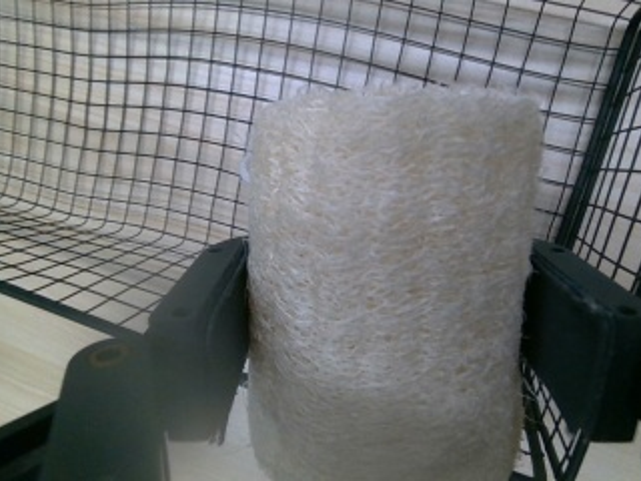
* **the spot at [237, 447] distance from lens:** 24.6 cm.
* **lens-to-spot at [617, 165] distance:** 16.0 cm.
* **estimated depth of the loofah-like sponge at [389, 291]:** 7.1 cm.
